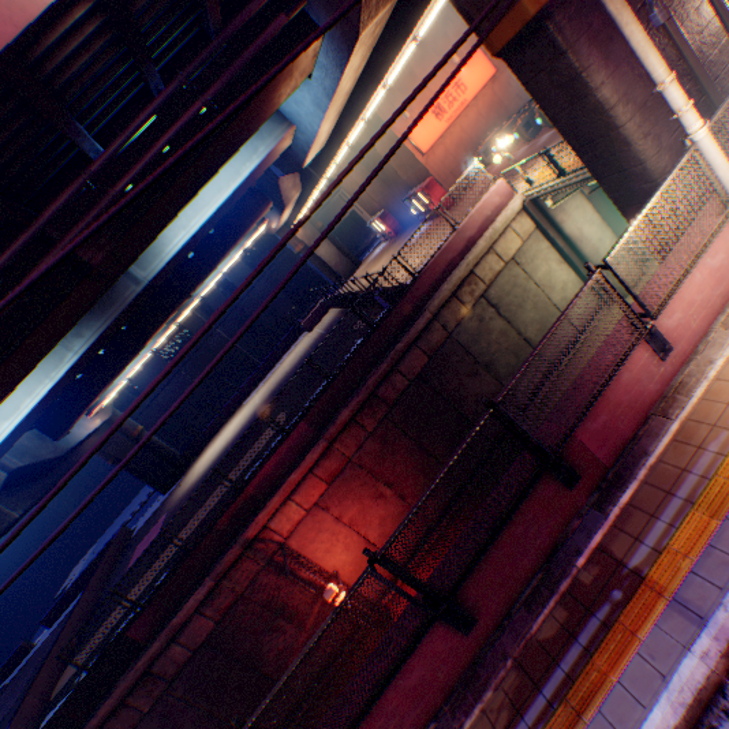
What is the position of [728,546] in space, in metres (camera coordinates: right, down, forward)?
(3.77, 1.88, 4.44)

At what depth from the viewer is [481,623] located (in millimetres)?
5795

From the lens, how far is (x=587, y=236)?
1691 cm

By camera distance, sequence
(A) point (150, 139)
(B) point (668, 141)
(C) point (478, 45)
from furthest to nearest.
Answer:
1. (A) point (150, 139)
2. (B) point (668, 141)
3. (C) point (478, 45)

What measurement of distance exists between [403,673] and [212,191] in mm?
14119

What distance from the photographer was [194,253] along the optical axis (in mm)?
24744

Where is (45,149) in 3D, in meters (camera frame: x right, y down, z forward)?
(-5.72, -3.88, 7.96)

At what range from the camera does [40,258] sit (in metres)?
8.81

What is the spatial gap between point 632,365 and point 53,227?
34.9 ft

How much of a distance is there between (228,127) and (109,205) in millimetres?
2947

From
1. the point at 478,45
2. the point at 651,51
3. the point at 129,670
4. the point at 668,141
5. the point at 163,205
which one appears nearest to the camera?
the point at 478,45

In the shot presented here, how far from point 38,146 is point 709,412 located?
36.7 ft

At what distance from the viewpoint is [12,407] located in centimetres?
1373

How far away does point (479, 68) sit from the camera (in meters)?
23.9

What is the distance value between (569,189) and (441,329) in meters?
6.77

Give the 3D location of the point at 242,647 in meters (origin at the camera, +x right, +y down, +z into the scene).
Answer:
(-4.35, 10.12, 16.11)

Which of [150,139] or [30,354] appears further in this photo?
[30,354]

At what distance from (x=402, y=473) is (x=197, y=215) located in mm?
11698

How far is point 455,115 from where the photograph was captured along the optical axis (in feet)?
78.4

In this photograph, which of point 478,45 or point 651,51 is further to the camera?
point 651,51

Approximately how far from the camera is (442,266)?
1651 centimetres

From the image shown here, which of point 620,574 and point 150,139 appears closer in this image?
point 620,574

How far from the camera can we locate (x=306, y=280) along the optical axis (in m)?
50.7
